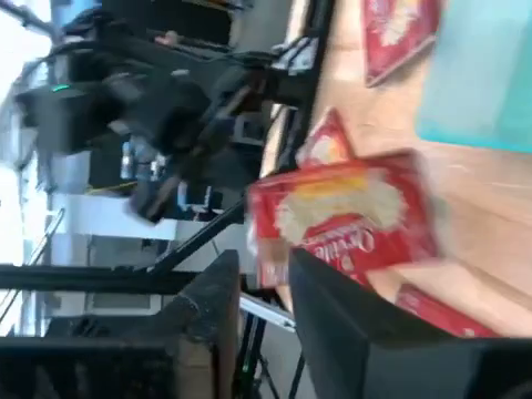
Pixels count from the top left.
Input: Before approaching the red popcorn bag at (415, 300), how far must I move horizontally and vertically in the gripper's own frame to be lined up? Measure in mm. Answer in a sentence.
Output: The sideways and vertical offset from the gripper's axis to the red popcorn bag at (415, 300) is 166mm to the right and 149mm down.
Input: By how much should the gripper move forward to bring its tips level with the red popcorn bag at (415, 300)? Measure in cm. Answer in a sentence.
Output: The gripper's remaining advance to be level with the red popcorn bag at (415, 300) is 18.7cm.
